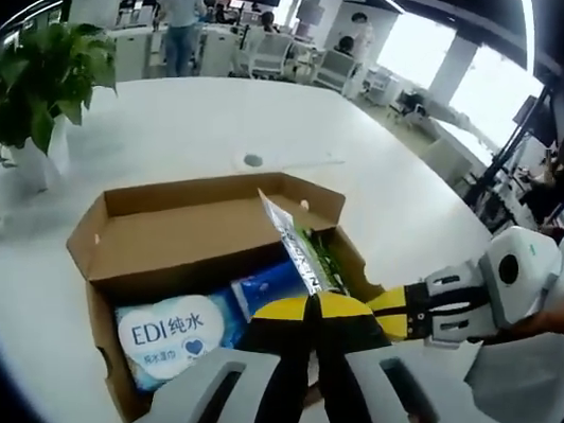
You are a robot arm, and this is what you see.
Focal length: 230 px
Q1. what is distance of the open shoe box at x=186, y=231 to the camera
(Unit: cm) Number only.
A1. 25.7

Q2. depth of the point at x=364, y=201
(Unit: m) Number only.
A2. 0.469

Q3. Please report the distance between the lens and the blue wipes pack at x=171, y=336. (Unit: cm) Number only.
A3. 16.4

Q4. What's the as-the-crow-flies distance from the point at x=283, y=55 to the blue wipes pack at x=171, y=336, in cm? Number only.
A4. 311.1

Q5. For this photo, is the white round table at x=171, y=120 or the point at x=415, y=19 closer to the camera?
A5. white round table at x=171, y=120

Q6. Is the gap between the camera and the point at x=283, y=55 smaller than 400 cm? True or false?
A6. true

